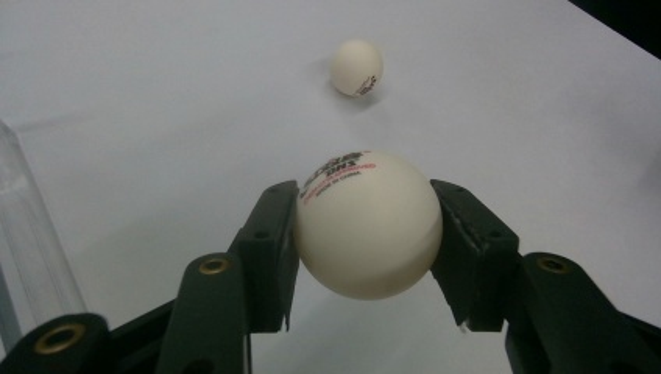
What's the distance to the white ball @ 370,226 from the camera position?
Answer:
Around 0.068 metres.
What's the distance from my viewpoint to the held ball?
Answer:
Around 0.235 metres.
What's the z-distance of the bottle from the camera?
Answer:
I don't see a bottle.
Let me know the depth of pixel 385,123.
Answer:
Around 0.256 metres.
